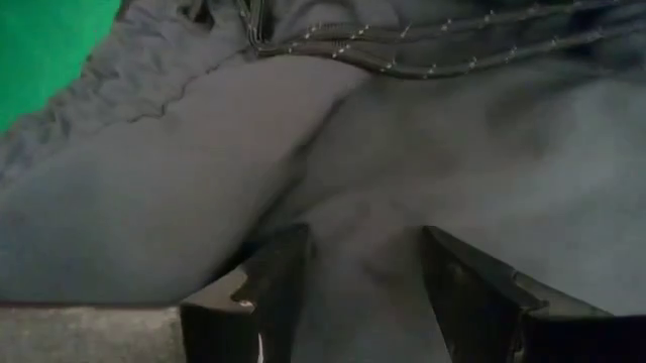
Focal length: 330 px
Say the depth of the spot at pixel 315,87. Answer in cm. Just the number. 11.8
How much distance separates the camera from the spot at pixel 357,228? Answer in cm. Just the number. 10.9
How long would a straight line from the spot at pixel 177,152 to the spot at pixel 323,162 be? Answer in cm. Just the number. 5.1
What's farther from the viewpoint: the spot at pixel 180,324 or the spot at pixel 323,162? spot at pixel 323,162
